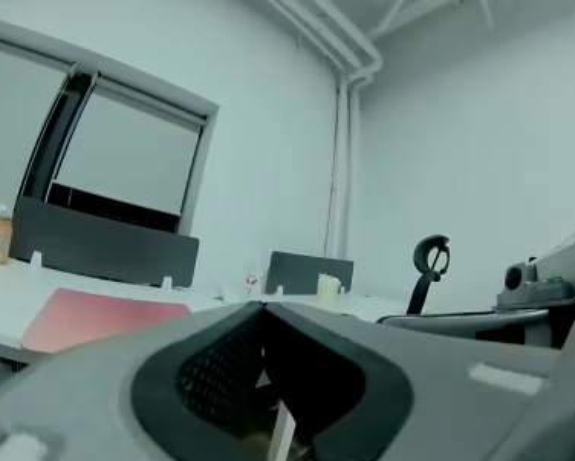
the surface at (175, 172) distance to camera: 118.4 centimetres
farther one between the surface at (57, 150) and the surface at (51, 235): the surface at (57, 150)
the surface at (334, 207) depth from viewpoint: 180.9 centimetres
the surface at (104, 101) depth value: 87.4 centimetres
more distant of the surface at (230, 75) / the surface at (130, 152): the surface at (230, 75)
